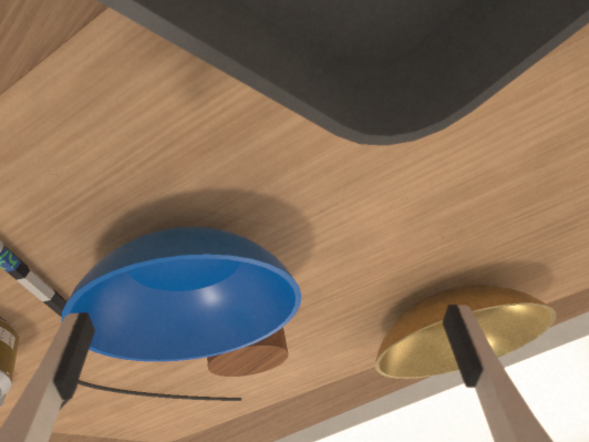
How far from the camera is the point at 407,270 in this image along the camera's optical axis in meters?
0.32

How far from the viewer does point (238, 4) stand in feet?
0.45

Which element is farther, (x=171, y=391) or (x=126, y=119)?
(x=171, y=391)

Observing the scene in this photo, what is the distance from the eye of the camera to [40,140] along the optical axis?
0.17 m

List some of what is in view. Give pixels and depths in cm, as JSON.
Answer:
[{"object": "pencil", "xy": [17, 268], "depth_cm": 22.2}, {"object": "bowl", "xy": [184, 296], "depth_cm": 27.5}]

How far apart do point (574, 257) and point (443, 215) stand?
0.485 ft

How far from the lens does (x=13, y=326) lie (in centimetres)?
27.8

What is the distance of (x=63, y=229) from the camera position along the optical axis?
0.22m

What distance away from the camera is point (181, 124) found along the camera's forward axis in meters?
0.18

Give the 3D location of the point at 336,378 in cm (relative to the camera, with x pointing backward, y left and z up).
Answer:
(-48.1, -4.1, -15.7)

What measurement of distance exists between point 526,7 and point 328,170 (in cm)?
10.3

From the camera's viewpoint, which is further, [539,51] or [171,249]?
[171,249]

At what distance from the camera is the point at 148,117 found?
6.83 inches

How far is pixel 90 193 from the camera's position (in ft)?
0.66

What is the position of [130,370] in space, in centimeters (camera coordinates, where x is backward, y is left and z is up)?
(-36.5, 12.5, -11.4)

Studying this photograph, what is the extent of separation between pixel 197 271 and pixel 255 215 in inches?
2.04

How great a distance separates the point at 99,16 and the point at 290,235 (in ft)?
0.48

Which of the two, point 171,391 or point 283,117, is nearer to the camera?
point 283,117
